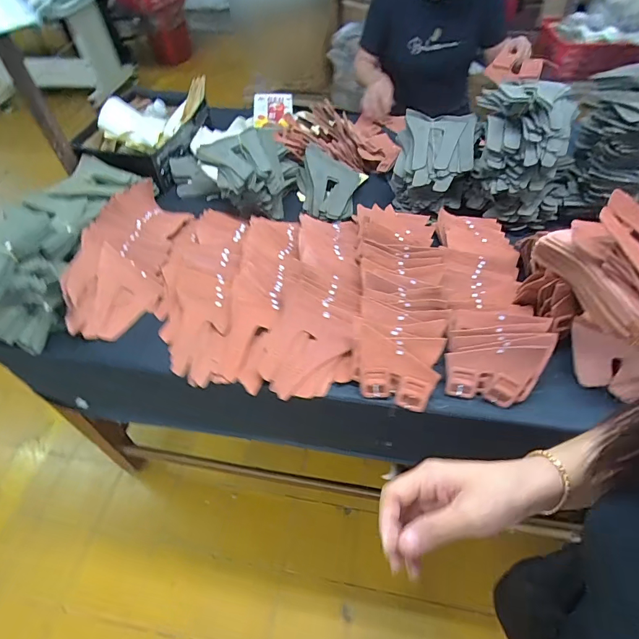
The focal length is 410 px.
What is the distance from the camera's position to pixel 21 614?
1167mm

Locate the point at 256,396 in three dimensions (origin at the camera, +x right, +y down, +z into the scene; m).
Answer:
(-0.108, 0.132, 0.705)

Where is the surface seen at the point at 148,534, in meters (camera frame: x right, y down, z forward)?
(-0.531, 0.664, 1.281)

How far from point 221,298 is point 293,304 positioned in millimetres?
153

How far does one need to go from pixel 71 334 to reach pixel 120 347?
0.09 metres

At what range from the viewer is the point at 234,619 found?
44.88 inches

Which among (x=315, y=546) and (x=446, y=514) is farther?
(x=315, y=546)

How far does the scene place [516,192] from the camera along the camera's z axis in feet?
2.76

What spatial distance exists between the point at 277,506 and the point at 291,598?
0.799 feet

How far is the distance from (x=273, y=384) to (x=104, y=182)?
641 mm

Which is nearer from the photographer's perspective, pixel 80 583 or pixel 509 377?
pixel 509 377

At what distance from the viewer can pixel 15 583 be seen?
3.989 feet

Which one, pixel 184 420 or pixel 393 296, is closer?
pixel 393 296

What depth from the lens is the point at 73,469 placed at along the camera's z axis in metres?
1.40

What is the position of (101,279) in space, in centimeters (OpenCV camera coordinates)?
(-42.7, -7.9, 80.0)

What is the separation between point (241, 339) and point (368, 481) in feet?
2.04

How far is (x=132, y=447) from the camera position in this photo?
122.5cm

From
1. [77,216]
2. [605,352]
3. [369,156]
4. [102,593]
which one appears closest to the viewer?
[605,352]

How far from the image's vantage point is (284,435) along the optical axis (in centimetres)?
85.5

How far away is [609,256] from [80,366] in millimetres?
901

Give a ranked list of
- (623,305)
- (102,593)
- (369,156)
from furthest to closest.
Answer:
(102,593), (369,156), (623,305)

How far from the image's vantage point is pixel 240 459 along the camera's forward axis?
47.09 inches

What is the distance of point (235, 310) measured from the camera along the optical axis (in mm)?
769
